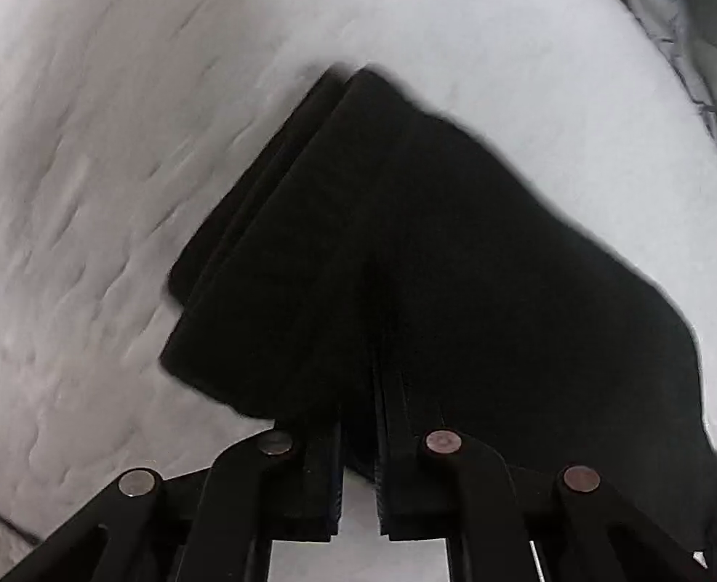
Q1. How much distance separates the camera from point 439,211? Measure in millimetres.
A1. 151 mm.

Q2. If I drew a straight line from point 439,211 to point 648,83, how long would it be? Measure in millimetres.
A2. 273 mm.

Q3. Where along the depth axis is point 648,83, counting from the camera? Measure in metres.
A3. 0.274 m.

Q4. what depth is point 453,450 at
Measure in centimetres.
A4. 7.7 cm.

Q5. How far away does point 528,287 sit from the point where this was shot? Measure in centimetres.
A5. 16.5 cm.

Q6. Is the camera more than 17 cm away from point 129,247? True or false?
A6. False.

